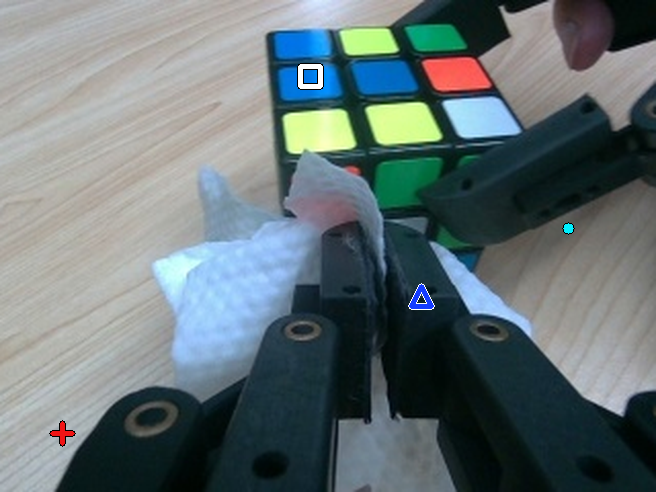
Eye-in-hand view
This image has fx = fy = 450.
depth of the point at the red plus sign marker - 13.2 centimeters.
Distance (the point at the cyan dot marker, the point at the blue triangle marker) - 13.7 centimeters.
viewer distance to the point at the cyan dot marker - 18.0 centimeters.
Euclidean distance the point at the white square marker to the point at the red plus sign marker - 12.6 centimeters.
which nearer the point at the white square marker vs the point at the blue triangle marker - The point at the blue triangle marker.
